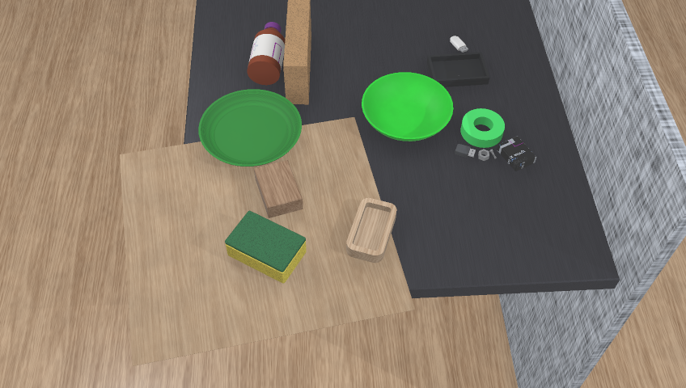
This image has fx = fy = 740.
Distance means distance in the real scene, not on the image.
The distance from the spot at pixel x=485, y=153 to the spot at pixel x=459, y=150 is 43 mm.
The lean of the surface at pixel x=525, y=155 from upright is 90°.
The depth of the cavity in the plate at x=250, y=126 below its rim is 16 mm.
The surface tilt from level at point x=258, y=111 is 0°.
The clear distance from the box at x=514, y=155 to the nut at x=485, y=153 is 18 mm.
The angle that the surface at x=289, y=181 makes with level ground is 0°.
